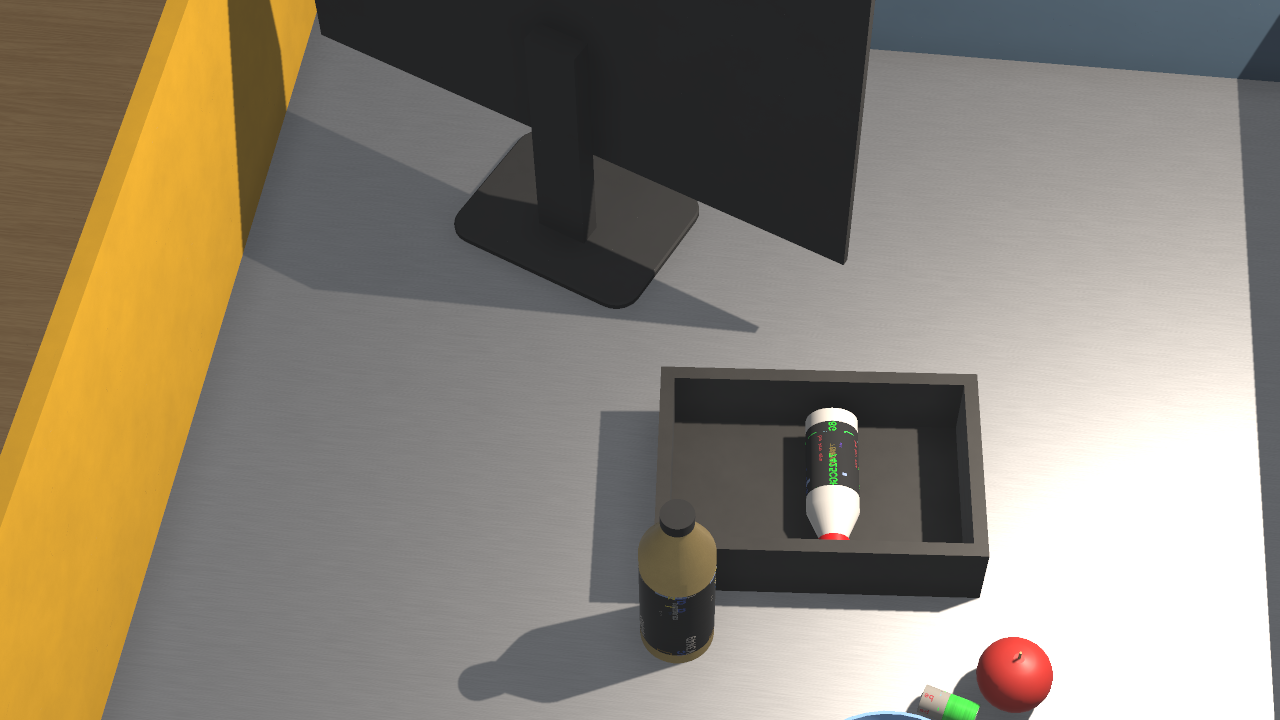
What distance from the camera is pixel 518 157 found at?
223.1 centimetres

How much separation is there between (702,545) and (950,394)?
1.137 ft

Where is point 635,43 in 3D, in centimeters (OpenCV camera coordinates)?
(-0.4, -29.1, 191.9)

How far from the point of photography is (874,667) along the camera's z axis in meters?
1.879

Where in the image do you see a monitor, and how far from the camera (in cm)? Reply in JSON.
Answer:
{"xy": [645, 109], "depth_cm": 198.3}

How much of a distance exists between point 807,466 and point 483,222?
0.457m

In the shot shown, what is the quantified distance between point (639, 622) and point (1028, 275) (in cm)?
56.6

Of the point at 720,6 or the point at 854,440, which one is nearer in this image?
the point at 720,6

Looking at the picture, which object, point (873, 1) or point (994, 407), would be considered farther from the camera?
point (994, 407)

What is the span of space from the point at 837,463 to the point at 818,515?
0.179 feet

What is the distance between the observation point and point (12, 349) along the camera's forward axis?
2892 millimetres

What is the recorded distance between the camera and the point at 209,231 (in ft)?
6.713

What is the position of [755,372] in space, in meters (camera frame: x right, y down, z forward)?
(0.110, 0.012, 1.981)

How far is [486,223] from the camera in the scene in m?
2.178

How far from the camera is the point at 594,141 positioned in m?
2.065

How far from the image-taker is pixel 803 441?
6.628 feet

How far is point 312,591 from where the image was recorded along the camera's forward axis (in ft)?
6.342

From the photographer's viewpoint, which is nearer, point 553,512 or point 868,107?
point 553,512
